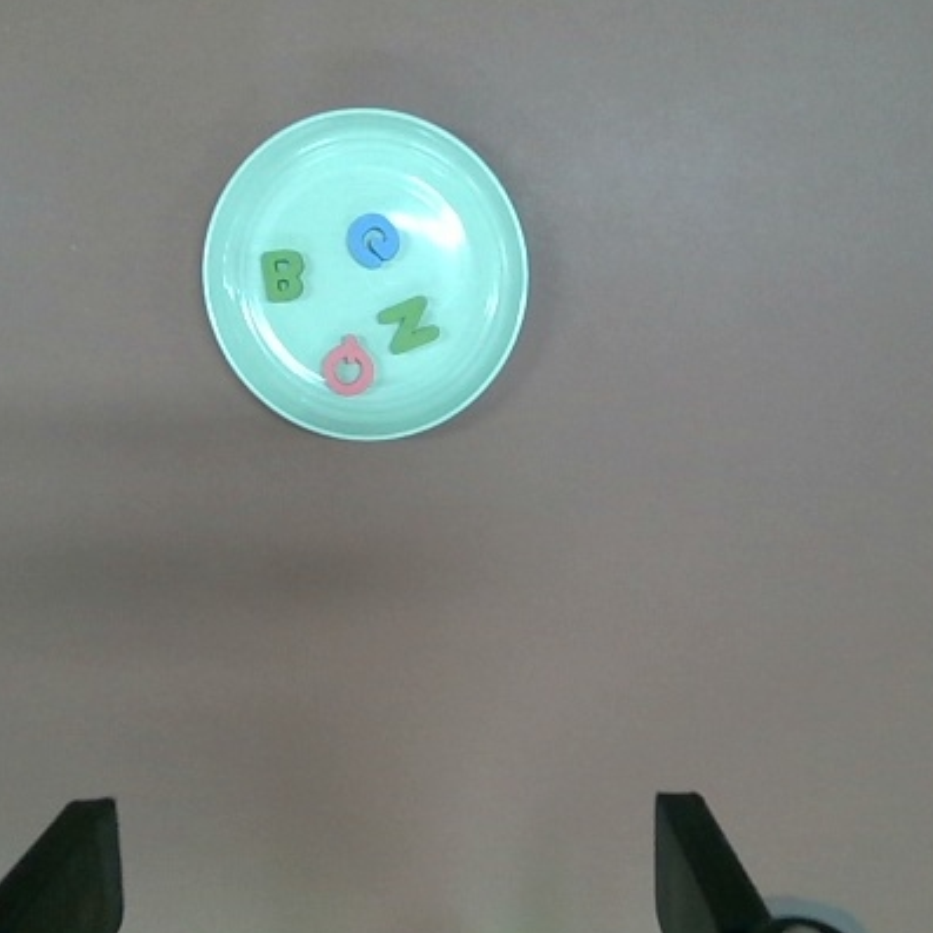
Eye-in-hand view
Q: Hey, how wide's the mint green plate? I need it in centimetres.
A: 19.8cm
